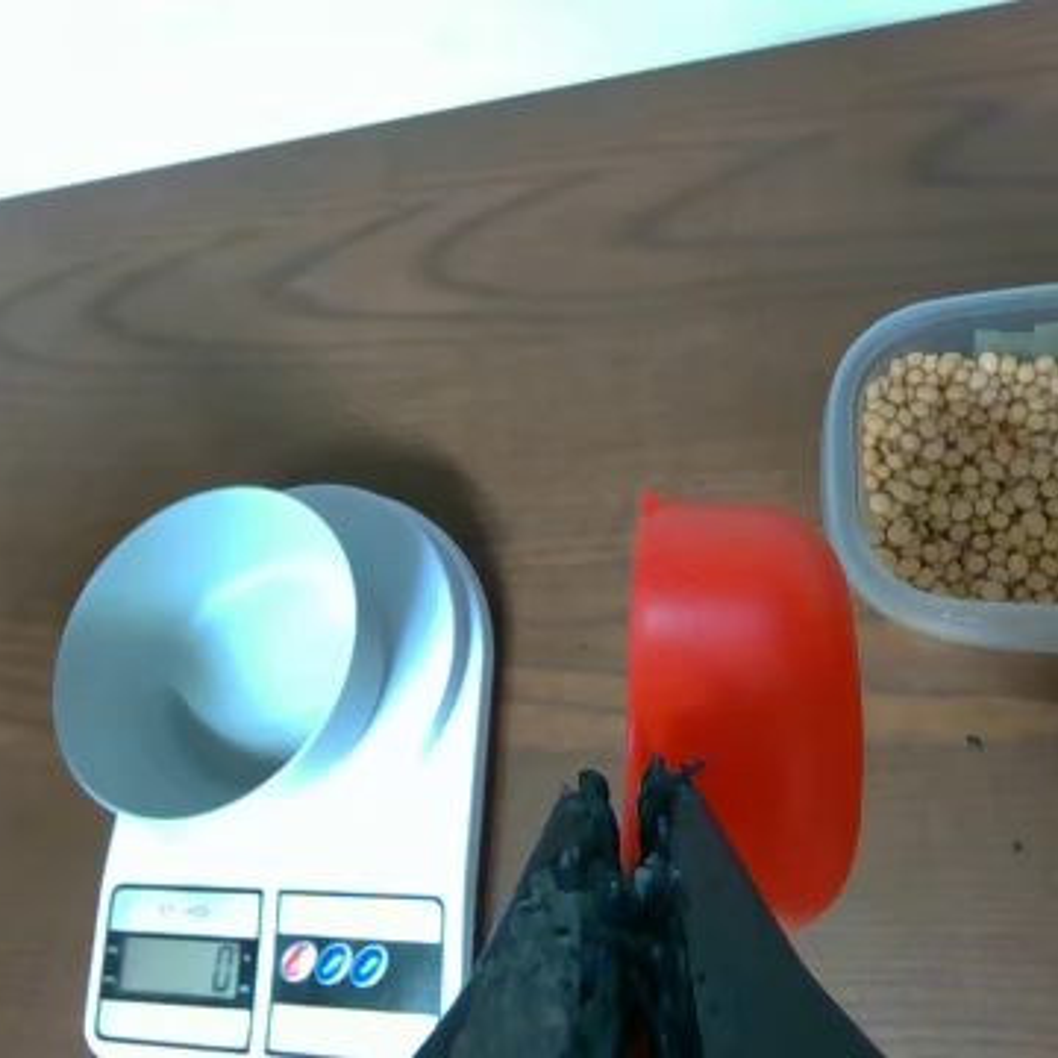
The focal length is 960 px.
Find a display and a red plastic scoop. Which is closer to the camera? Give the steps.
Display: pixel (171, 965), depth ≈ 35.5 cm
Red plastic scoop: pixel (745, 659), depth ≈ 11.0 cm
Depths: 11.0 < 35.5
Closer to the camera: red plastic scoop
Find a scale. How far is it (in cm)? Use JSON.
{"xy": [289, 900], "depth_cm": 35.0}
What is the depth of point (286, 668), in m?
0.36
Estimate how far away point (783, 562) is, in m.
0.12
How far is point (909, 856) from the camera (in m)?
0.32
